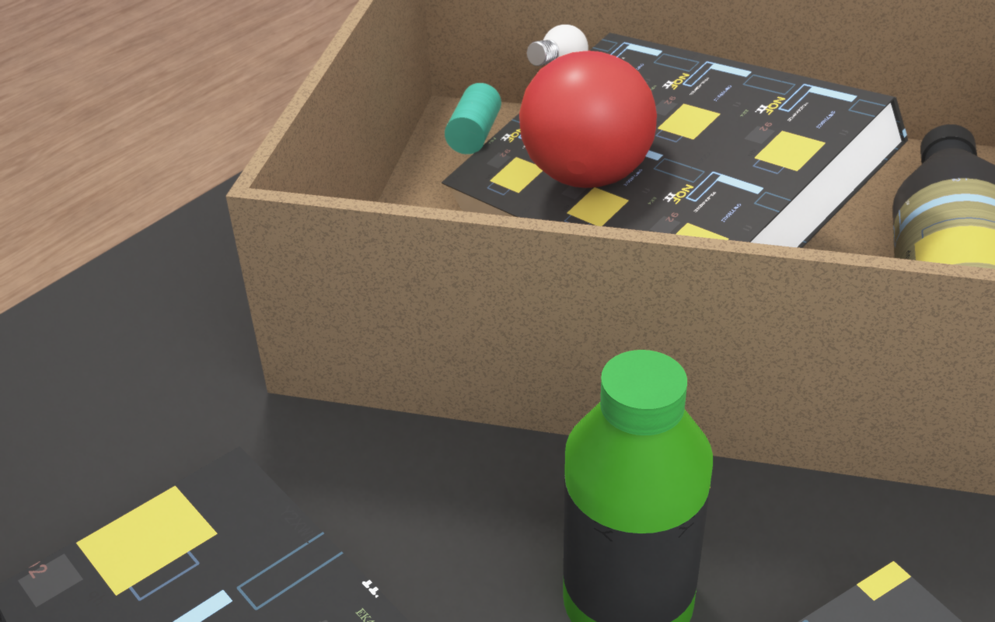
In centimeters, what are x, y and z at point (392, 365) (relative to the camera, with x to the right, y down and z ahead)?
(-5.0, 2.6, 56.5)

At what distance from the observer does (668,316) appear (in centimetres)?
50.9

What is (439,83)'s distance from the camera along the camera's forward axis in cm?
80.3

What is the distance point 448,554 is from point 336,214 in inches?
6.12

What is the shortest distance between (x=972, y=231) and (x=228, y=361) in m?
0.377

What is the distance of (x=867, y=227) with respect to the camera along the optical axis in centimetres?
68.4

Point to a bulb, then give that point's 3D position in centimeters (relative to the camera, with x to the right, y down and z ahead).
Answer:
(556,45), at (3.4, -15.3, 68.5)

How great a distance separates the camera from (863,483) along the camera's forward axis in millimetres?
542

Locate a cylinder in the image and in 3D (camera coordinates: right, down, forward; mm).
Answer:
[473,118], at (-14, -110, 681)

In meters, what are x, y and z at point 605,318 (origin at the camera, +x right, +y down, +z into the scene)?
(0.047, 0.003, 0.518)

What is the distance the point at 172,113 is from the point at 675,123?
162.2cm

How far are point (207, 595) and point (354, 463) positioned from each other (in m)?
0.109

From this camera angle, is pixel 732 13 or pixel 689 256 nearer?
pixel 689 256

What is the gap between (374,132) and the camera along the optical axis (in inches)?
27.31

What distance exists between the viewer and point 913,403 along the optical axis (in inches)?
20.09

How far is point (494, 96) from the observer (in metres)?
0.711

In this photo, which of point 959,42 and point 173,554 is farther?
point 959,42

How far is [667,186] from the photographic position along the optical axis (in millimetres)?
590

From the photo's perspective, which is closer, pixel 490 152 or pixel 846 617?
pixel 846 617
